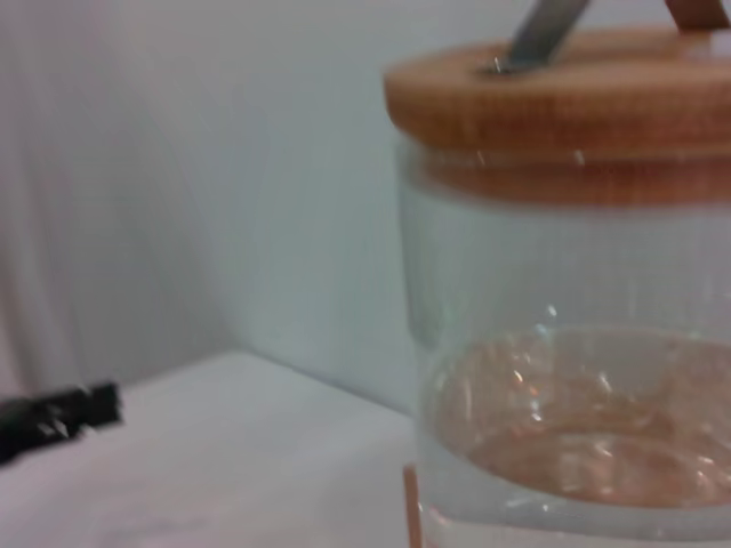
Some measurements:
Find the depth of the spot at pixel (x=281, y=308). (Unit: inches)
Approx. 32.6 in
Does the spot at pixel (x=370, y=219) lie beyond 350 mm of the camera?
Yes
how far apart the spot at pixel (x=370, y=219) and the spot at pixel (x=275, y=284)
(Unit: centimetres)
Approx. 18.7 cm
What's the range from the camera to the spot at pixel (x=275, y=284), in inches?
Approx. 32.4 in
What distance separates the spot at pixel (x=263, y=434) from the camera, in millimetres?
Approx. 718 mm
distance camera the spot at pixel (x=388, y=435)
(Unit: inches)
Approx. 27.6 in
